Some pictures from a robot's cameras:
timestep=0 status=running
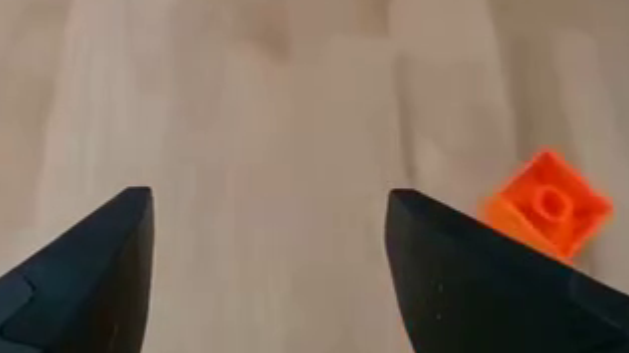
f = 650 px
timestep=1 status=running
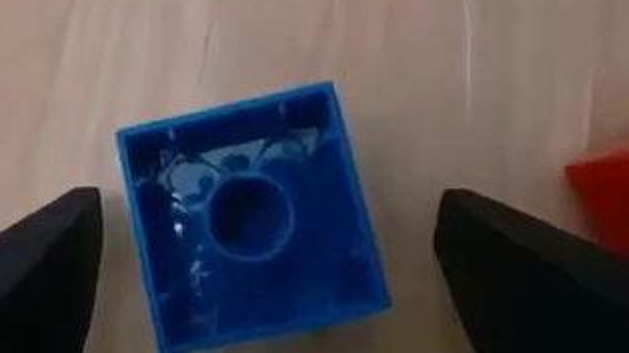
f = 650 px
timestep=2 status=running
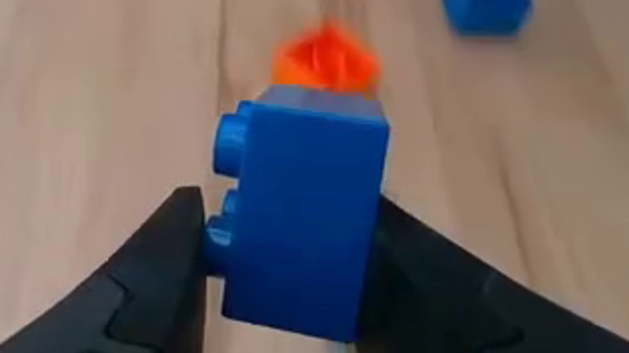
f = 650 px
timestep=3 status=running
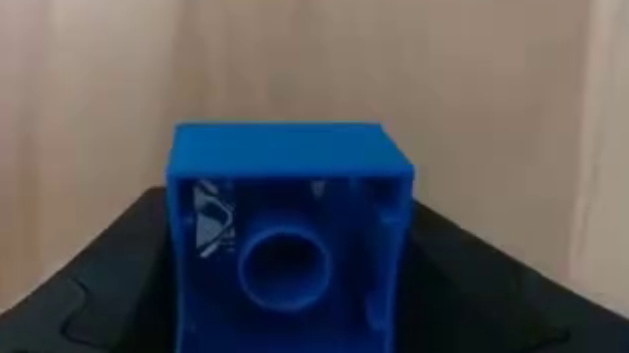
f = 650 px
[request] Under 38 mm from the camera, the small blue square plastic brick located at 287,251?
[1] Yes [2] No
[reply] 2
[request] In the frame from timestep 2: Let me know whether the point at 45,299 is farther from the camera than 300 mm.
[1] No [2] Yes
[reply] 1
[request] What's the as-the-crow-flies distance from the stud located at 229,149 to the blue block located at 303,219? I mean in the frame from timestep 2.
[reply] 14 mm.
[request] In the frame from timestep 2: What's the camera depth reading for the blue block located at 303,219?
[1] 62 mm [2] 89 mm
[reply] 2
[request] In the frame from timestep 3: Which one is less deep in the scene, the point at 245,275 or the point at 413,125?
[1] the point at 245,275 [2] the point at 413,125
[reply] 1
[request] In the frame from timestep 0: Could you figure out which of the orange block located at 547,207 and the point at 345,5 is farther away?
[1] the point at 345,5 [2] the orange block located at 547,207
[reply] 1
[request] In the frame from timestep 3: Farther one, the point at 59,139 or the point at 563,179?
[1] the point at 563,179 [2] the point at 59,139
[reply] 1
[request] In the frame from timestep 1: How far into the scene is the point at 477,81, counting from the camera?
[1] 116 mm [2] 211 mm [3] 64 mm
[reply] 1
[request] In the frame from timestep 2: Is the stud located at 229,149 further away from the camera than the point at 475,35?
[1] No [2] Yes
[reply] 1
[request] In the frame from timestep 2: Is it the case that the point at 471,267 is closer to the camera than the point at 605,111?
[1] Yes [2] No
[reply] 1
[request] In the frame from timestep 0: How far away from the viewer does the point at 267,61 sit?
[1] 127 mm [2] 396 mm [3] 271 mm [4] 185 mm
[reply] 3
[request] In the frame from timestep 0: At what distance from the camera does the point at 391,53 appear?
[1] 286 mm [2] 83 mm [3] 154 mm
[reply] 1
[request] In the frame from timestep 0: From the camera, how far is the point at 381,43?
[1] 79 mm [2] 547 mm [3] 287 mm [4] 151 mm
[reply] 3
